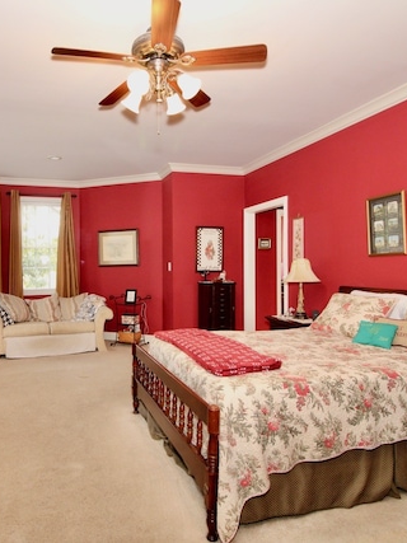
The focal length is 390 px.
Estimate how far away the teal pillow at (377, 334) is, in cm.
276.8
